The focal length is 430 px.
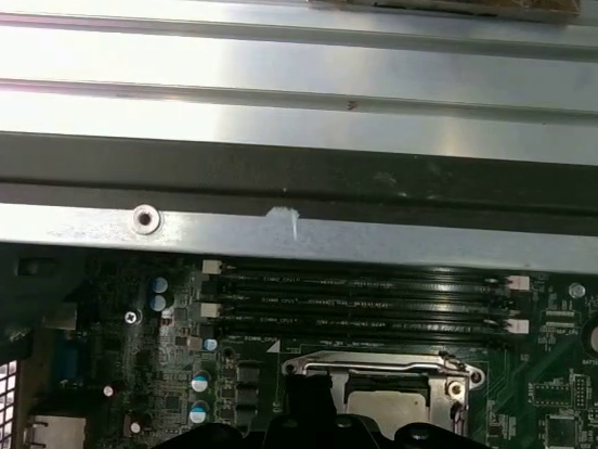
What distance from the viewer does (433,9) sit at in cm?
25.8

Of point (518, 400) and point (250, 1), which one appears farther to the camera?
point (250, 1)

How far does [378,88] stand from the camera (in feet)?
0.846

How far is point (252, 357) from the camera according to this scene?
21.5 centimetres

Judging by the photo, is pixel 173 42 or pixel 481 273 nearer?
pixel 481 273

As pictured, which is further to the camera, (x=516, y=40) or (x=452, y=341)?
(x=516, y=40)

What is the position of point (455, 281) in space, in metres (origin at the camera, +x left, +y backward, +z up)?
(-0.080, -0.222, -0.029)

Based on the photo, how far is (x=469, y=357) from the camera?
0.727 ft

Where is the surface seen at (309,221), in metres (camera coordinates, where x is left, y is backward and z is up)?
(-0.002, -0.072, 0.000)

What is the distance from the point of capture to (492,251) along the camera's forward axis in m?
0.073

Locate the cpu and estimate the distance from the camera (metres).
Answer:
(388,403), 0.209 metres

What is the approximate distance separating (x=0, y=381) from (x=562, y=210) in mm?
196

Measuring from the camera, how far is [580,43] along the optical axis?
266 mm

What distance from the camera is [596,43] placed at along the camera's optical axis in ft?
0.872

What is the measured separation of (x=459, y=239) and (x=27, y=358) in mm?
186

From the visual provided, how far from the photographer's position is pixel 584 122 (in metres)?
0.262

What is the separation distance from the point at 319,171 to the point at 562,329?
8.40 inches

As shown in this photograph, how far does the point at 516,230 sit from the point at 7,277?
0.433 feet
